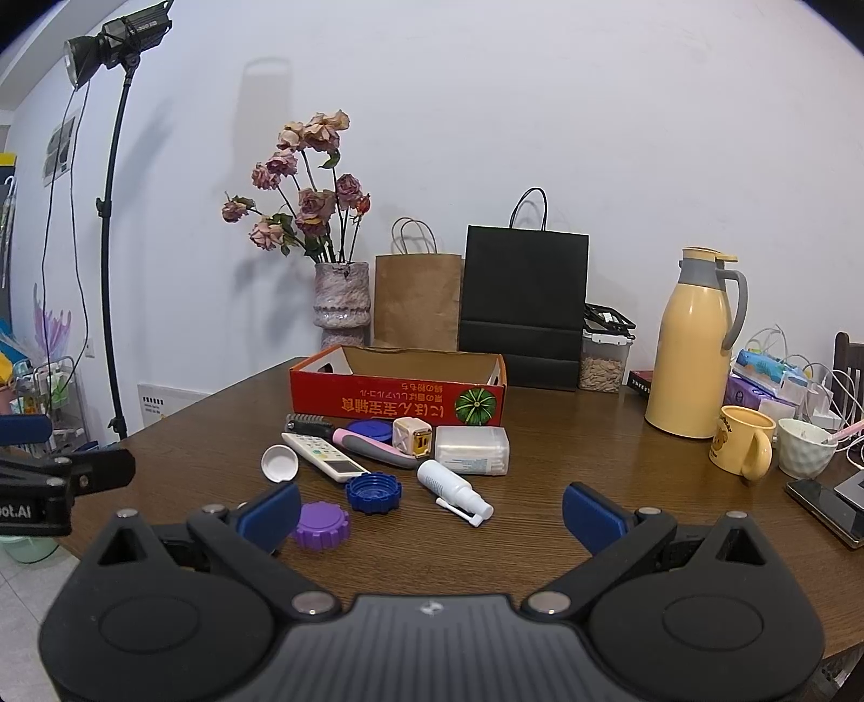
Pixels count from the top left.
Verify: width of the blue cap near column 373, row 493 > 2 centimetres?
Yes
Straight-line distance, the yellow mug near column 739, row 449 to the red cardboard box near column 439, row 388? (Unit: cm) Round it. Don't use digits.
Forty-four centimetres
